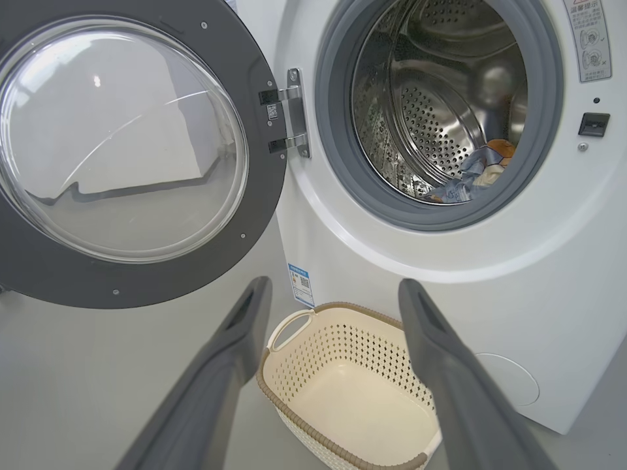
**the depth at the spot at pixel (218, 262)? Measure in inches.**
Looks like 20.5in.

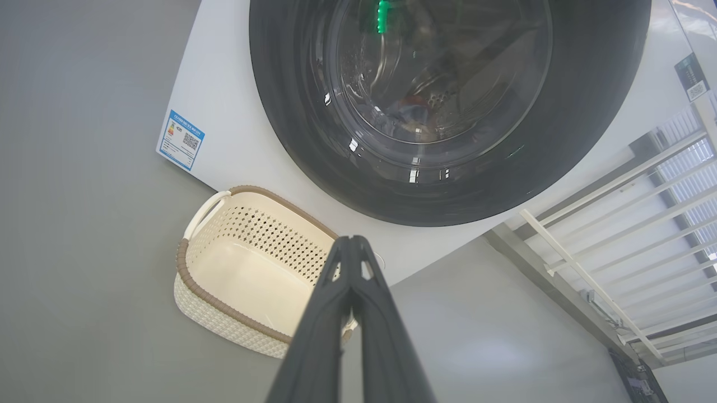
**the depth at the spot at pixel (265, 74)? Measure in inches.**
Looks like 14.6in.

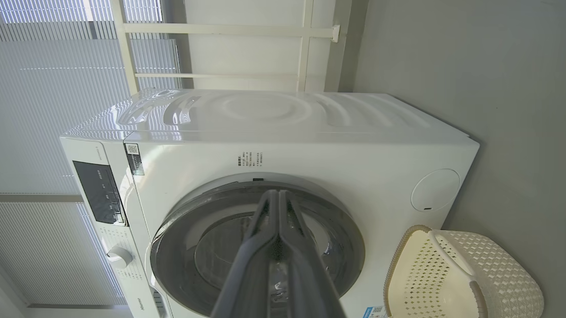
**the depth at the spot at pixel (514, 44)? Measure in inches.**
Looks like 17.4in.

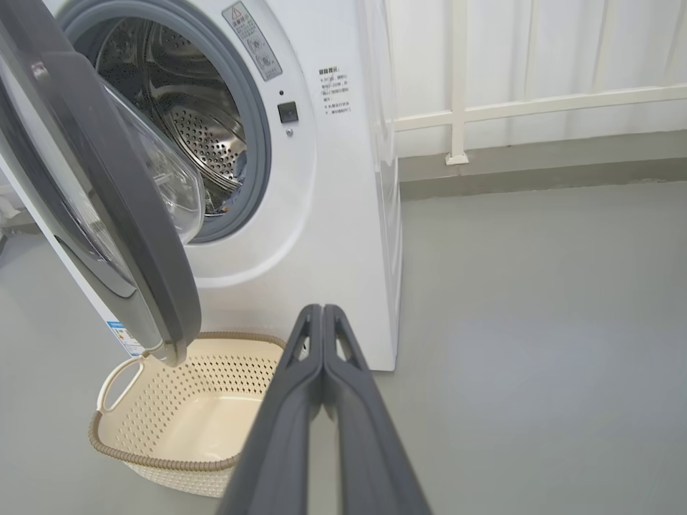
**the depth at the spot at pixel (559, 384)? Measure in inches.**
Looks like 22.5in.

